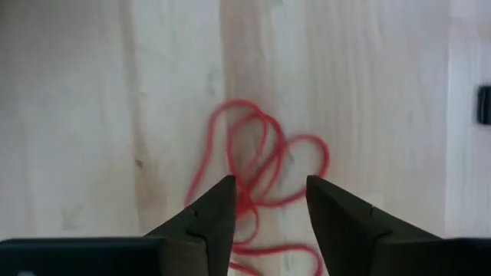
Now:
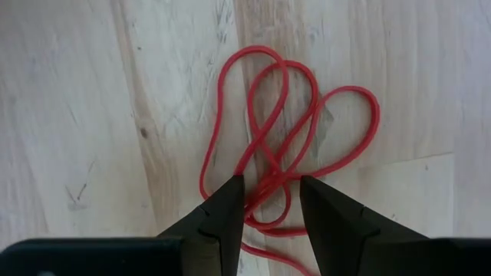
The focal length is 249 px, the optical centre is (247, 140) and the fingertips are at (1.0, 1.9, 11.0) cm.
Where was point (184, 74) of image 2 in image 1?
[179, 118]
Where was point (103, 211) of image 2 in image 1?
[93, 231]
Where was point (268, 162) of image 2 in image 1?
[241, 191]
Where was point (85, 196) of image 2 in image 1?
[77, 218]
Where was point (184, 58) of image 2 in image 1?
[180, 105]
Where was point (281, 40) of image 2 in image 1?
[257, 97]
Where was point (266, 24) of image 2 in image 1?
[247, 85]
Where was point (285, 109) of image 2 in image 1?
[258, 150]
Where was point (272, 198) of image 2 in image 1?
[243, 222]
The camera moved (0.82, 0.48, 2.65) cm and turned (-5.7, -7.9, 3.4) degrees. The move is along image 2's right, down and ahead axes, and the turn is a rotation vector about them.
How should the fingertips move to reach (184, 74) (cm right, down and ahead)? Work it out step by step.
Same point in image 1: (179, 118)
Lens distortion: small
Corrected for the turn = (179, 118) rotated by (5.7, 7.9, -3.4) degrees = (212, 97)
Parallax in x = 212 - 184 = 28 px
Pixels from centre = 212 - 247 = -35 px
Depth = (focal length · move right - pixels from centre · move ahead) / parallax = (249 · 0.82 - (-35) · 2.65) / 28 = (204.18 - (-92.75)) / 28 = 296.93 / 28 = 10.6 cm
Right of the camera = (x - centre x) · depth / focal length = (184 - 247) · 10.6 / 249 = -2.7 cm
Down from the camera = (y - centre y) · depth / focal length = (74 - 140) · 10.6 / 249 = -2.8 cm
Offset = (right, down, depth) - fingertips = (-2.7, -2.8, 10.6) - (1.0, 1.9, 11.0) = (-3.7, -4.7, -0.4) cm
Between the fingers? no
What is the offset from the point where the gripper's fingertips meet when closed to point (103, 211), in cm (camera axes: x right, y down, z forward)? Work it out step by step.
Same point in image 1: (93, 231)
Lens distortion: small
Corrected for the turn = (93, 231) rotated by (5.7, 7.9, -3.4) degrees = (145, 206)
Parallax in x = 145 - 103 = 42 px
Pixels from centre = 145 - 247 = -102 px
Depth = (focal length · move right - pixels from centre · move ahead) / parallax = (249 · 0.82 - (-102) · 2.65) / 42 = (204.18 - (-270.3)) / 42 = 474.48 / 42 = 11.3 cm
Right of the camera = (x - centre x) · depth / focal length = (103 - 247) · 11.3 / 249 = -6.5 cm
Down from the camera = (y - centre y) · depth / focal length = (211 - 140) · 11.3 / 249 = 3.2 cm
Offset = (right, down, depth) - fingertips = (-6.5, 3.2, 11.3) - (1.0, 1.9, 11.0) = (-7.5, 1.3, 0.3) cm
Between the fingers? no
